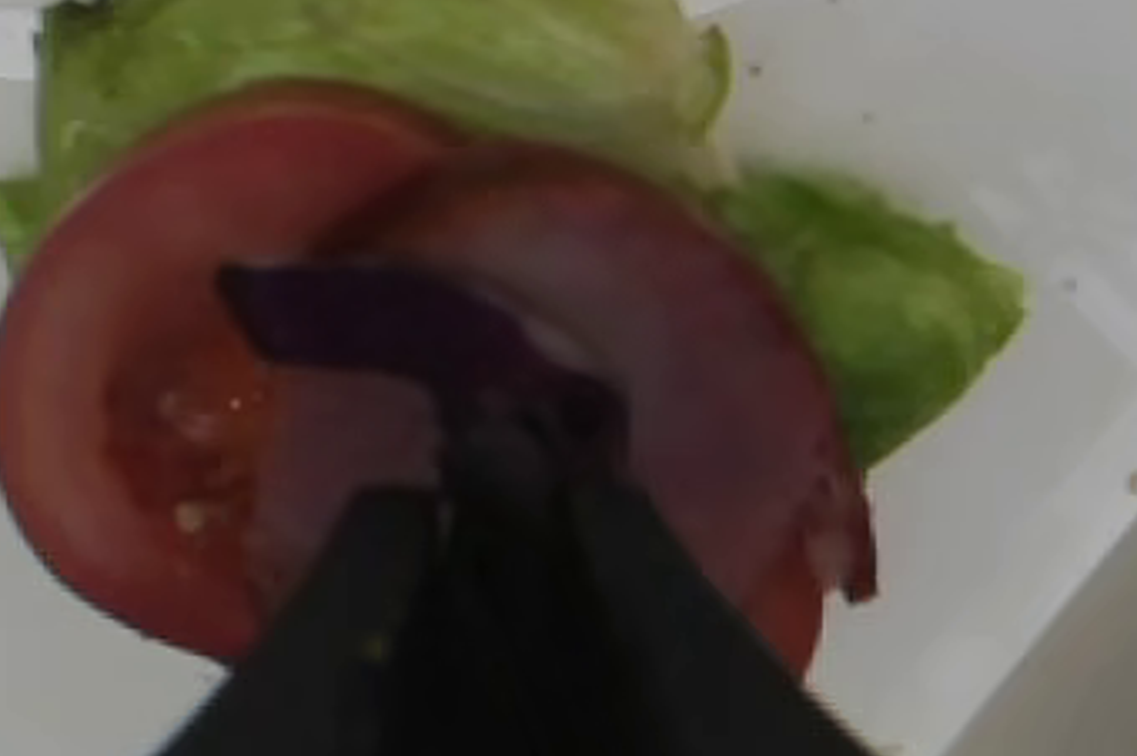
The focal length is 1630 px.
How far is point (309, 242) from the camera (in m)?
0.15
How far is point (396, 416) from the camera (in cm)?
14.8
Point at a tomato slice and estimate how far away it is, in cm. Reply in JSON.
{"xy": [128, 389], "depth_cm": 16.0}
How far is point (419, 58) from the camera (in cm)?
16.0
